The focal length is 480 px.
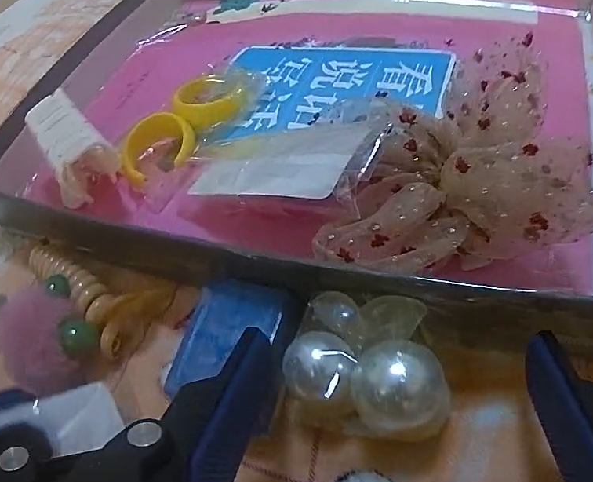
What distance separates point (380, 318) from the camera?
12.2 centimetres

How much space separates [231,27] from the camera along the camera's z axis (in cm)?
29.1

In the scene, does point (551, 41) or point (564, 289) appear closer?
point (564, 289)

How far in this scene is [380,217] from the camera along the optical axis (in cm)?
14.2

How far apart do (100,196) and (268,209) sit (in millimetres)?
100

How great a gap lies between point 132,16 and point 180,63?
0.215ft

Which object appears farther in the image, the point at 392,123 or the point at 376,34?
the point at 376,34

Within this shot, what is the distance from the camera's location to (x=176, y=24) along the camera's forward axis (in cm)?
31.7

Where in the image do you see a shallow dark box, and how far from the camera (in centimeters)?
(482, 303), 11.2 centimeters

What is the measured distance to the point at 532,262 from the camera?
0.138 metres

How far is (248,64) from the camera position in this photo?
0.823 feet

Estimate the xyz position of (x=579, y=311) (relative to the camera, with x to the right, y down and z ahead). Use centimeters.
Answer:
(6.8, 1.8, 10.2)

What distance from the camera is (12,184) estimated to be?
0.777ft

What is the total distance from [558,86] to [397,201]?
0.386ft

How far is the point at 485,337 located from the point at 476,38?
0.555 ft

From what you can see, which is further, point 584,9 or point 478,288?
point 584,9

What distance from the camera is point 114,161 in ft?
0.651

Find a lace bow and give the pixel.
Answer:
(466, 181)

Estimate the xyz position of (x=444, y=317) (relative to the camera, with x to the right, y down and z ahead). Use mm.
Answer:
(40, 21, 126)
